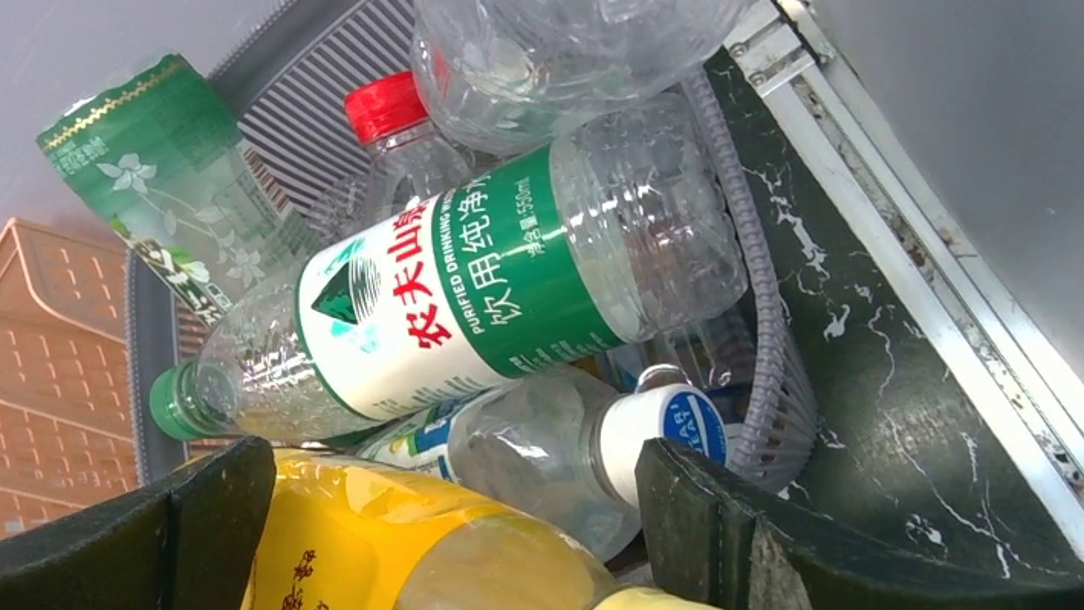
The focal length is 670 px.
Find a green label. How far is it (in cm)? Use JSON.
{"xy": [529, 320], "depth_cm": 17.7}
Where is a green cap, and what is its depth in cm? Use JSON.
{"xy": [178, 419], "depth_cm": 25.4}
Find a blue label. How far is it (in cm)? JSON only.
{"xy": [691, 419], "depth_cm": 16.6}
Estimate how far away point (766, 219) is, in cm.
44.3
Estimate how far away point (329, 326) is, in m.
0.199
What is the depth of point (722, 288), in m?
0.170
